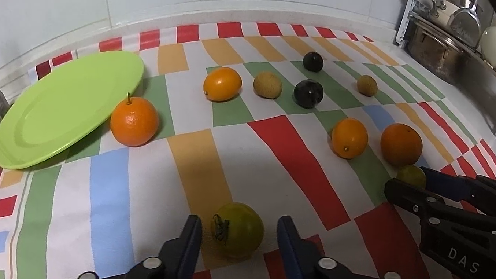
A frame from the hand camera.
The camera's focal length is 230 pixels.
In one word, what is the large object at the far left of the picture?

Plate

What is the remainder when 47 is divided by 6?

The remainder is 5.

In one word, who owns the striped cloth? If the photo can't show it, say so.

Unknown

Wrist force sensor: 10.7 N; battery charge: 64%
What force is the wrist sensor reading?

10.7 N

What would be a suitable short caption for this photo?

Gripper over a colourful striped tablecloth

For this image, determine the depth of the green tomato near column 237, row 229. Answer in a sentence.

It's roughly 10.8 cm from the lens.

